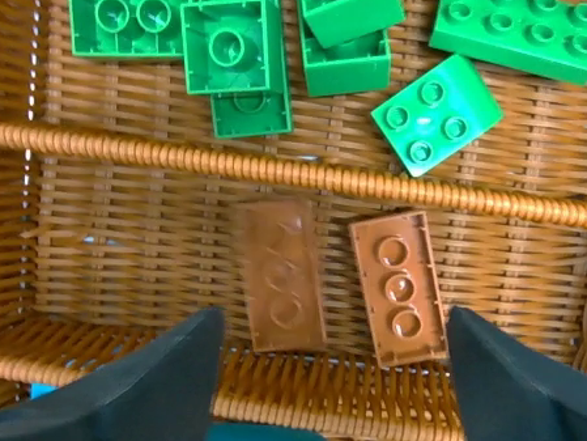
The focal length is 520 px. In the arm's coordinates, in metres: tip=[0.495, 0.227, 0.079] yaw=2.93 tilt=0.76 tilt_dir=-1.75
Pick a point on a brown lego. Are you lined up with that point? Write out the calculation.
Brown lego: pixel (392, 246)
Going straight down, the gripper lands at: (341, 272)
Error right in the picture ~ 0.022 m
Error up in the picture ~ 0.013 m
Picture right, in the arm's axes = (cos(yaw), sin(yaw)) = (cos(2.93), sin(2.93)) = (-0.978, 0.210)
Picture up, in the arm's axes = (-sin(yaw), cos(yaw)) = (-0.210, -0.978)
Move = error right * picture right + error up * picture up = 0.022 * (-0.978, 0.210) + 0.013 * (-0.210, -0.978) = (-0.024, -0.008) m
Target = tip + move = (0.495, 0.227) + (-0.024, -0.008) = (0.471, 0.219) m
Length of the move = sqrt((-0.024)**2 + (-0.008)**2) = 0.025 m
Lined up (within 0.02 m)? 0.025 >= 0.02, so no
